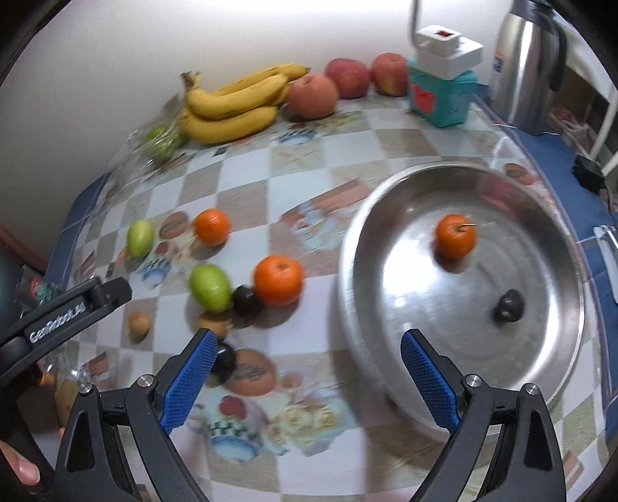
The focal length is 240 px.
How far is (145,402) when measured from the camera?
2.01 inches

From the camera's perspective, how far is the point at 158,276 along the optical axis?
0.772 ft

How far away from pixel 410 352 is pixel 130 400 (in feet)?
0.376

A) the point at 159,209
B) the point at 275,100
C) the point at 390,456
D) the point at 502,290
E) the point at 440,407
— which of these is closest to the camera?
the point at 440,407

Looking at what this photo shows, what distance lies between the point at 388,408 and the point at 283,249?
16.0 cm

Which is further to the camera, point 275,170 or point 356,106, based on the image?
point 356,106

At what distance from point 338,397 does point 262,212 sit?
185 millimetres

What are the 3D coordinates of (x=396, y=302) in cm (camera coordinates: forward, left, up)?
(17.3, -6.8, -3.9)

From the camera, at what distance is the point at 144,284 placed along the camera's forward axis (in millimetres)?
235

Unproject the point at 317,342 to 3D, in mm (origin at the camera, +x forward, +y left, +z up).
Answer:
(172, -7, -69)

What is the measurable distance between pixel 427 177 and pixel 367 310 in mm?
131

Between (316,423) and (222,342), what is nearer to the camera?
(316,423)

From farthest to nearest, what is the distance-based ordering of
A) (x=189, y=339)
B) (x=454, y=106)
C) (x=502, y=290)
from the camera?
1. (x=454, y=106)
2. (x=189, y=339)
3. (x=502, y=290)

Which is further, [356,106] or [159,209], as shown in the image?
[356,106]

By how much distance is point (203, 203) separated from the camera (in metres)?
0.268

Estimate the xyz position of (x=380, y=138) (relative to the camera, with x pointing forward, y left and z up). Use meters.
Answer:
(0.262, -0.087, 0.140)

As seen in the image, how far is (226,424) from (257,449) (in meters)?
0.033

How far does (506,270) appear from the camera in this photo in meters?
0.161

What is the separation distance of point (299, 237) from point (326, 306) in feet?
0.228

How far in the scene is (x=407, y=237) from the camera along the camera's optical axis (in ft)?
0.640

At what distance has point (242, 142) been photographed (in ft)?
1.035

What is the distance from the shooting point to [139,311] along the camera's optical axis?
0.722 feet

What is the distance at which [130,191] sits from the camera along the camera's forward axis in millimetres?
341
